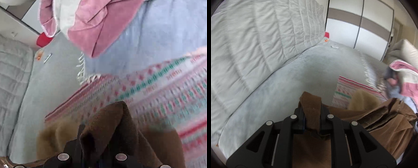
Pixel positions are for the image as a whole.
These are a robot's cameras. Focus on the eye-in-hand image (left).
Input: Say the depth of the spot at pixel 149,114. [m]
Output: 0.328 m
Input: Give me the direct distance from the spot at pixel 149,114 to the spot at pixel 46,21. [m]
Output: 0.387 m
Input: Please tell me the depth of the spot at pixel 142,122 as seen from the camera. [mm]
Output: 326 mm
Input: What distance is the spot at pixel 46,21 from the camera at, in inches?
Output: 15.0 in
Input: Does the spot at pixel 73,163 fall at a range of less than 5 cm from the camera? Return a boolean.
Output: false
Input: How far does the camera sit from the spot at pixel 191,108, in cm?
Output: 27.4 cm
